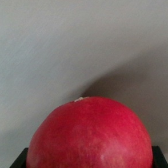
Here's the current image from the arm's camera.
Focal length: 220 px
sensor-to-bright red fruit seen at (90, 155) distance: 10.5 cm
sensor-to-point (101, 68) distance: 15.6 cm
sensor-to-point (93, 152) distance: 10.5 cm
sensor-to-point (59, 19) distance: 15.1 cm
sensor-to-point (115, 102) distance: 13.1 cm
